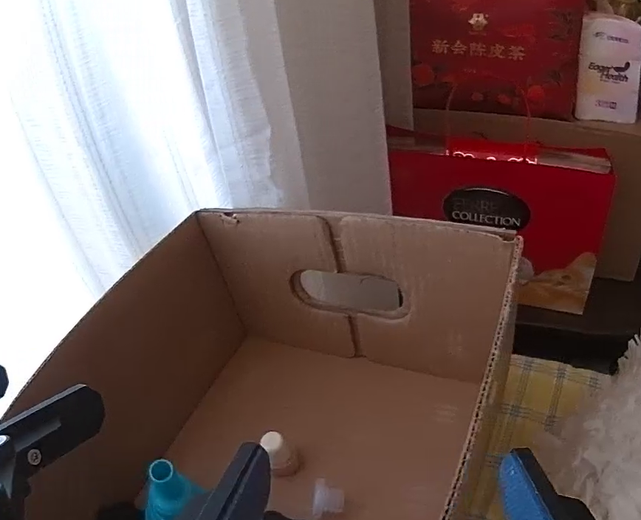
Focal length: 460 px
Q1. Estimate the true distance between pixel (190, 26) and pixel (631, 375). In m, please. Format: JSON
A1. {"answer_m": 0.38}

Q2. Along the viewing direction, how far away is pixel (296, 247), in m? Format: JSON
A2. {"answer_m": 0.33}

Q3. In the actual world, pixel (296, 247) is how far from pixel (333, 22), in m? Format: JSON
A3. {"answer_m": 0.19}

